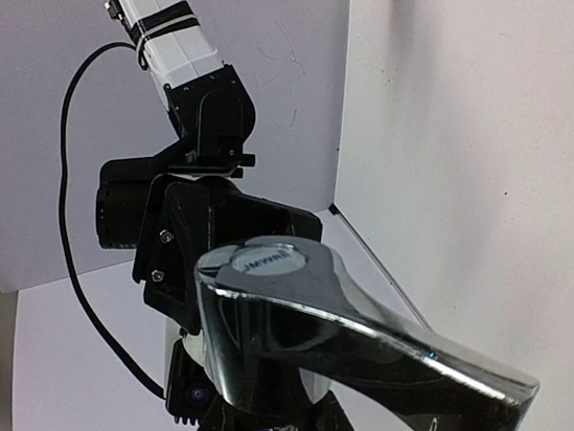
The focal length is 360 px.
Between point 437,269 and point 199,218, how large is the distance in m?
0.578

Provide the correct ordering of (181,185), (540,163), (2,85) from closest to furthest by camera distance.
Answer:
(181,185), (540,163), (2,85)

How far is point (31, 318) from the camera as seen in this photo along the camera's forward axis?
2.353 ft

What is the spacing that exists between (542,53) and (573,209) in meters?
0.188

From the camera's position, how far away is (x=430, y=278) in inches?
25.41

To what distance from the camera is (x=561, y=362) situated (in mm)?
367

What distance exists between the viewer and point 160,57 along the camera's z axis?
251mm

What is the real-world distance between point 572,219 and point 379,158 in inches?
17.02

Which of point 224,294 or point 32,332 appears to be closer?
point 224,294

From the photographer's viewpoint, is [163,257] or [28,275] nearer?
[163,257]

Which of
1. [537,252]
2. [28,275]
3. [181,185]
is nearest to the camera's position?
[181,185]

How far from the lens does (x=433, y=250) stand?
0.622 metres

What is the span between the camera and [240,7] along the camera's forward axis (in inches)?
23.80

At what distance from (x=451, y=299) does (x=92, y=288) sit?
0.824m

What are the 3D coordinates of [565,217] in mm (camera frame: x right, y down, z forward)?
(342, 0, 346)

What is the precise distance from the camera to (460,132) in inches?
19.18

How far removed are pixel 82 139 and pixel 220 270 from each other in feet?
2.356

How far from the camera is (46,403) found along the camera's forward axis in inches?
22.08

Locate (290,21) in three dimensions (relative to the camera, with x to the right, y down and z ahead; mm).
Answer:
(8, -396, 656)

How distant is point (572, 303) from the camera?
1.144ft

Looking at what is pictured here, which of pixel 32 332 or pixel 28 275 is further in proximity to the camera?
pixel 28 275

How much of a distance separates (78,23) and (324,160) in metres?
0.662

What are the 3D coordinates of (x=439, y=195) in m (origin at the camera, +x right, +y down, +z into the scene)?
(0.262, -0.036, 0.573)
